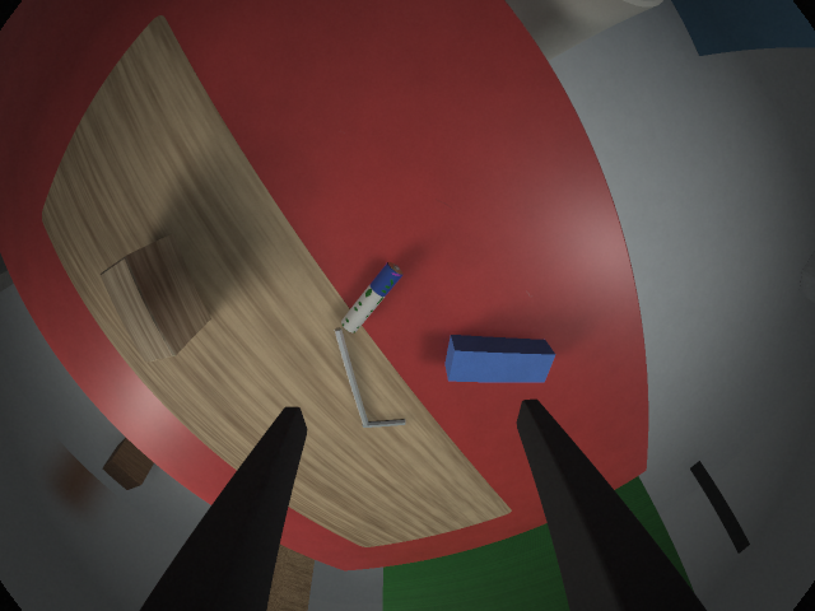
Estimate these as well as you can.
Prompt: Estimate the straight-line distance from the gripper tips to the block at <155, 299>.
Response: 5.8 inches away.

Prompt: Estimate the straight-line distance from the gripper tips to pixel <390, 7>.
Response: 7.2 inches away.

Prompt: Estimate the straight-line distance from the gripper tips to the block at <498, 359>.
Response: 3.7 inches away.

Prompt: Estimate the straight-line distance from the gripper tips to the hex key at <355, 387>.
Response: 4.3 inches away.

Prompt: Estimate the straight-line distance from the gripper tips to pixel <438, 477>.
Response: 8.0 inches away.

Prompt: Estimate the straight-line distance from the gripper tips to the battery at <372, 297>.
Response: 3.2 inches away.

